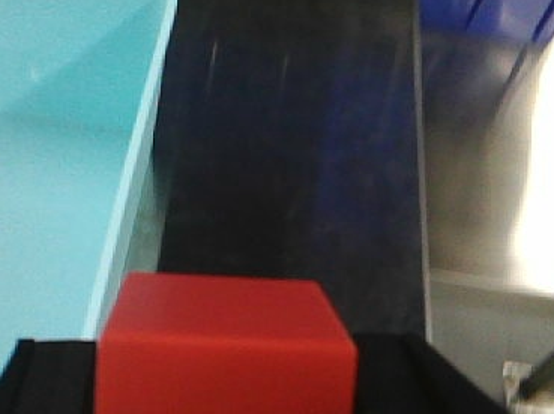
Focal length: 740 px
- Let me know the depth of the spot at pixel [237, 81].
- roughly 0.441 metres
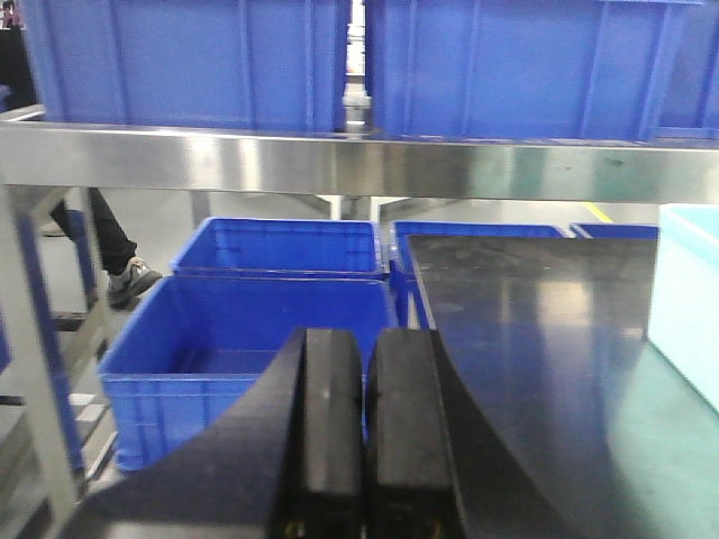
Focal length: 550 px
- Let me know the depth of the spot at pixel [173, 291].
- roughly 0.985 metres
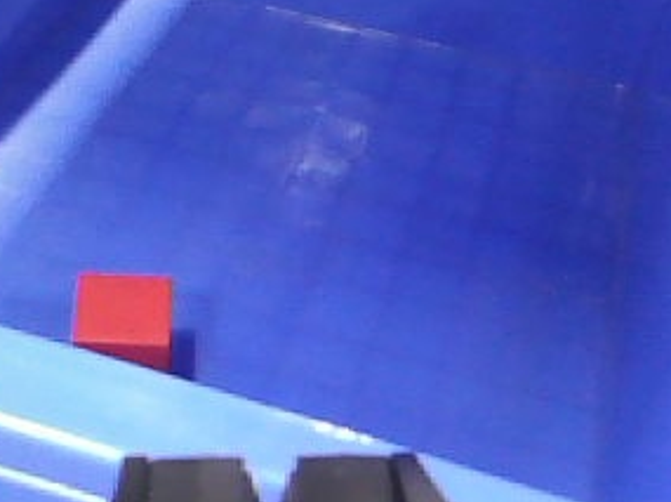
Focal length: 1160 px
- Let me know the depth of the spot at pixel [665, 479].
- roughly 0.356 metres
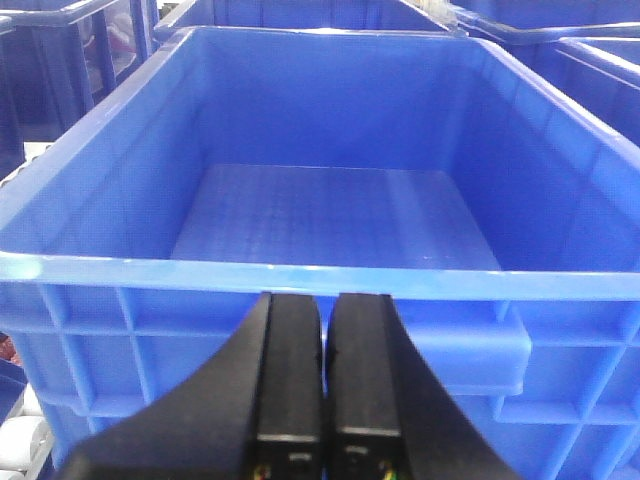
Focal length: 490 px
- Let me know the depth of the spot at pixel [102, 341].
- roughly 0.200 metres
